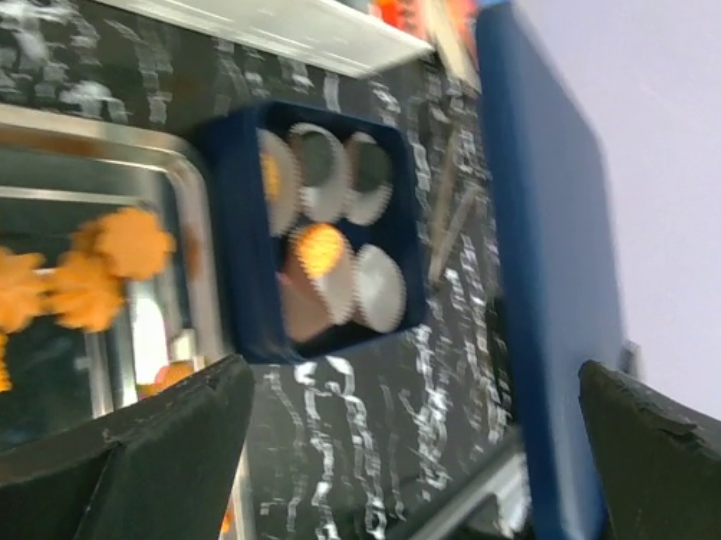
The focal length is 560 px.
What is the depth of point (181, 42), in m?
0.389
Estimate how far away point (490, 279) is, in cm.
76.7
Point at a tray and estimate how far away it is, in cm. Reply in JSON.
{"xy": [48, 171], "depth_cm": 30.9}
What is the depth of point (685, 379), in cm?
76.5
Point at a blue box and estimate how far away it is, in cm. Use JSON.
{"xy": [227, 142], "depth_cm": 37.7}
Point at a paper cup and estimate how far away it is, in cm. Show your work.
Position in the image: (319, 154)
Edge pixels: (312, 125), (333, 222)
Size in pixels = sqrt((333 - 312)**2 + (222 - 125)**2) = 99 px
Actual size ~ 8.0 cm
Distance = focal length * actual size / size in pixels = 560 * 8.0 / 99 = 45.3 cm
